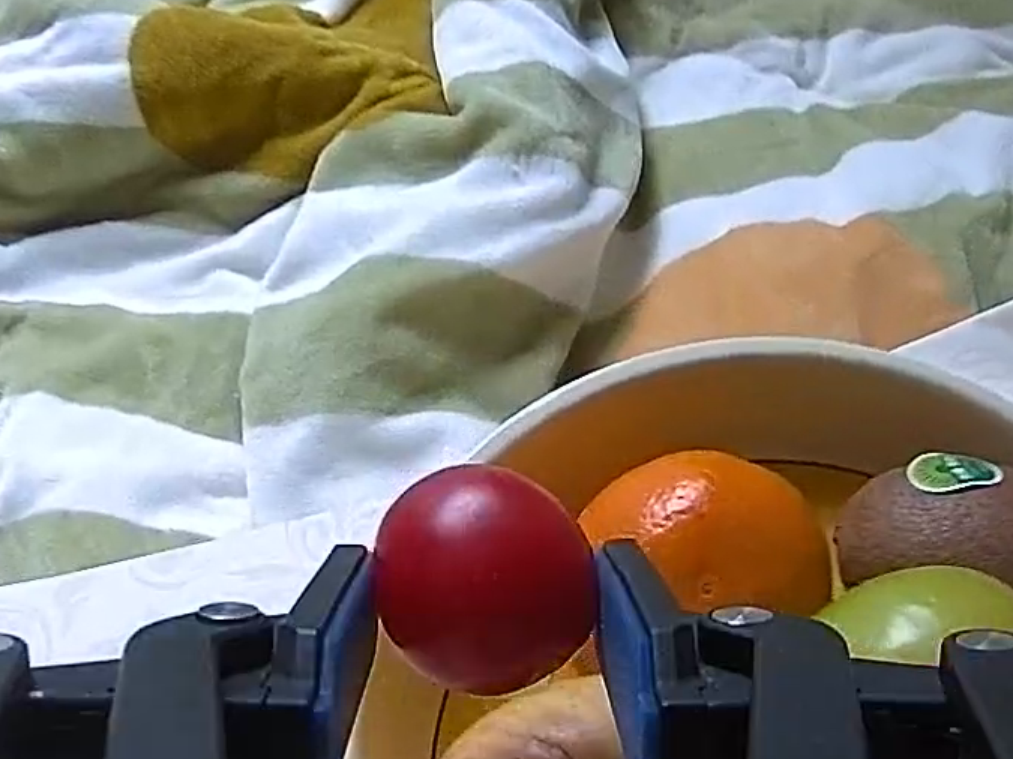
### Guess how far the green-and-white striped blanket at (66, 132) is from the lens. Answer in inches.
About 21.3 inches.

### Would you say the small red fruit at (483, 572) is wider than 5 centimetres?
No.

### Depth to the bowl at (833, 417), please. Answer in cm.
About 25.3 centimetres.

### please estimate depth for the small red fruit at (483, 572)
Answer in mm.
About 131 millimetres.

